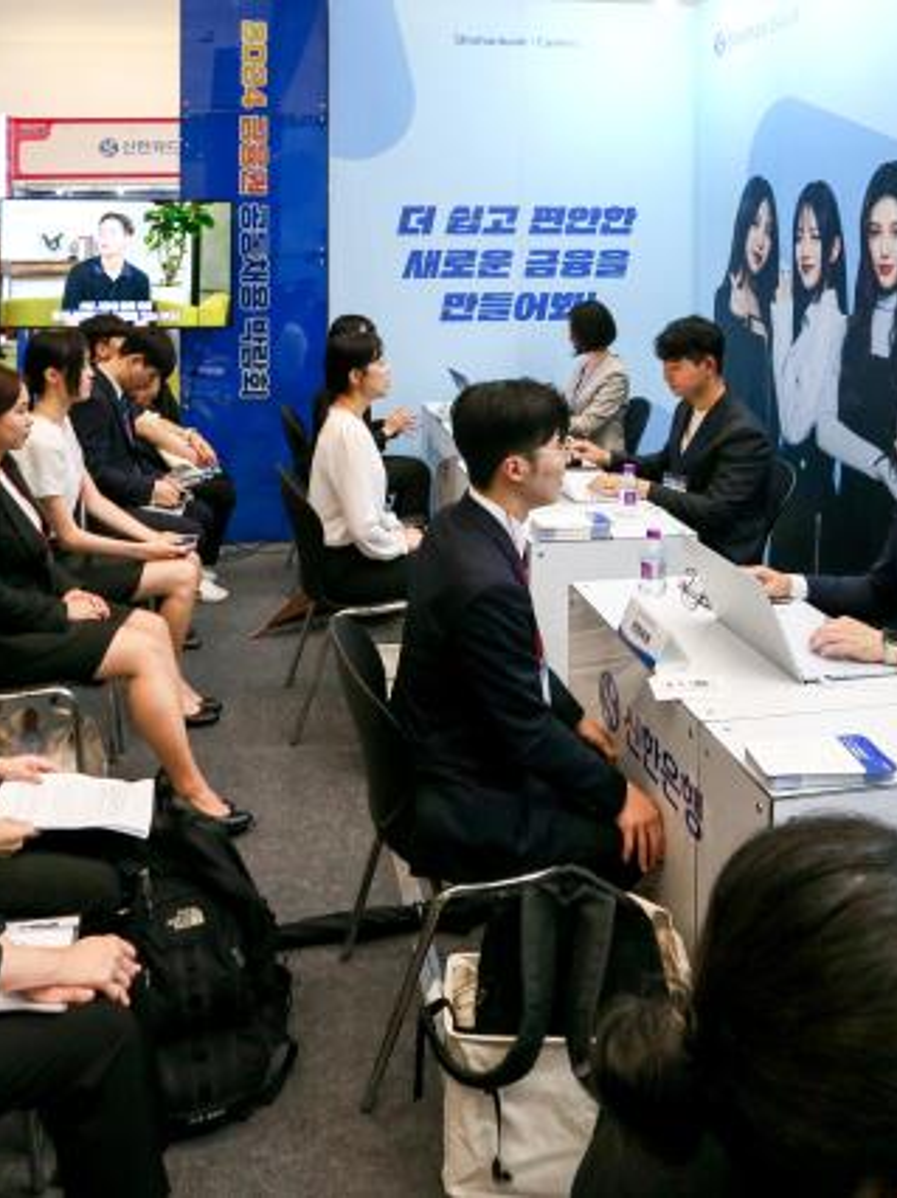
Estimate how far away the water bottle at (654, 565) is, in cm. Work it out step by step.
Edges: (655, 527), (651, 595)
True span ≈ 18.2 cm
Span in pixels = √((655 − 651)² + (595 − 527)²) = 68 px
Focal length ≈ 1330 px
Distance = focal length × true span ÷ span in pixels = 1330 × 18.2 ÷ 68 = 356.0 cm
